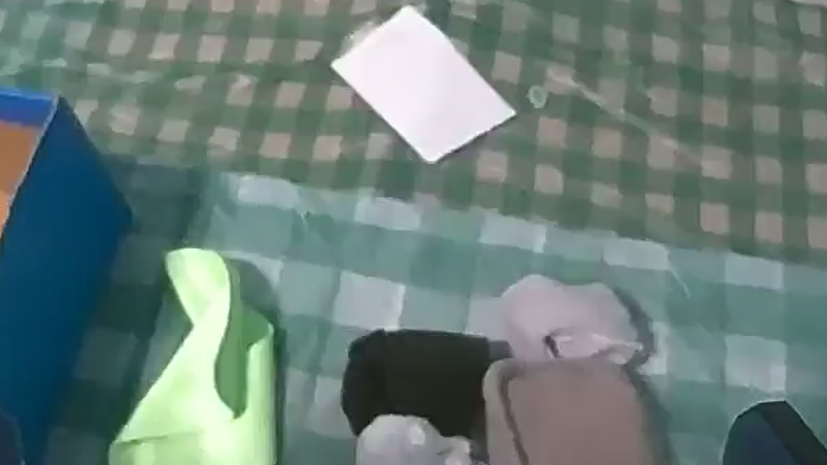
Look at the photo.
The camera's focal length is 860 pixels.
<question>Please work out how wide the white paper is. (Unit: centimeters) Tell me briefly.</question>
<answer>It's about 11.5 cm across.</answer>
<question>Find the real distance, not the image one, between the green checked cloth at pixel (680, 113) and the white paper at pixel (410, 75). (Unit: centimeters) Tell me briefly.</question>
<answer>Close to 30.0 cm.</answer>
